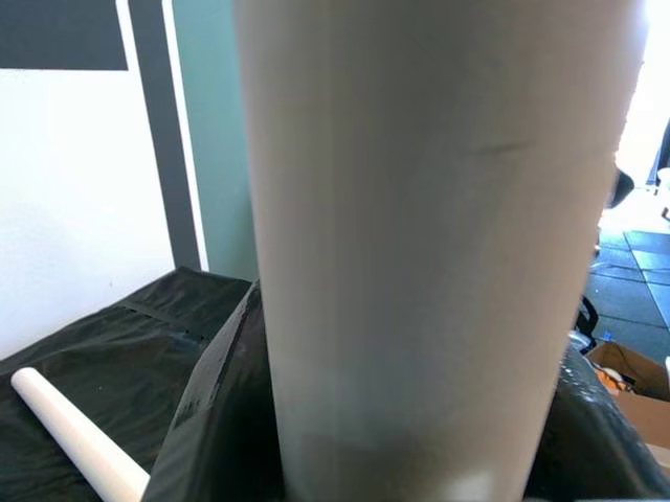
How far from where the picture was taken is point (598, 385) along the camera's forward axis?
6.7 cm

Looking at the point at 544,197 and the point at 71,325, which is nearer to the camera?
the point at 544,197

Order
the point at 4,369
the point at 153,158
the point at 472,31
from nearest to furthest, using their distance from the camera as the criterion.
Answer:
the point at 472,31 < the point at 4,369 < the point at 153,158

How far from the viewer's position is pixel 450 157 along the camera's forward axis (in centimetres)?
4.3

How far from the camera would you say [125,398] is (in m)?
0.521

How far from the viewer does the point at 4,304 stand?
0.647 metres

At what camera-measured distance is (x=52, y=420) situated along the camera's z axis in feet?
1.532

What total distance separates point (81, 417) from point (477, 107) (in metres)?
0.551

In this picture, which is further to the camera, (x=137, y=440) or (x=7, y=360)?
(x=7, y=360)

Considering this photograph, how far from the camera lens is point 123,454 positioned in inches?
16.12

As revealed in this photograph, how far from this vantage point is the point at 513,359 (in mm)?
55

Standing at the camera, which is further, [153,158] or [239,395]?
[153,158]

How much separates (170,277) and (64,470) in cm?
45.6

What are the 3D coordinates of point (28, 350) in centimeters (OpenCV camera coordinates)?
(-45.7, 15.0, 62.4)

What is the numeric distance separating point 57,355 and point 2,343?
128mm

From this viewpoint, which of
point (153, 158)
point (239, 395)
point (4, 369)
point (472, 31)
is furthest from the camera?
point (153, 158)

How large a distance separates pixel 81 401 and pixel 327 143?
60.0cm

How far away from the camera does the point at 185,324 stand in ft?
2.226

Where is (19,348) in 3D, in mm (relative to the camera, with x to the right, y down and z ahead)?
(-510, 159, 675)

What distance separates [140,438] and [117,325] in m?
0.278

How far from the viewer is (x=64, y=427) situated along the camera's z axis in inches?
17.87

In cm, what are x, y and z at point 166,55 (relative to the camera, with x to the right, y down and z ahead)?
(-34.2, -39.4, 84.7)

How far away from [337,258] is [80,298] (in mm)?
855
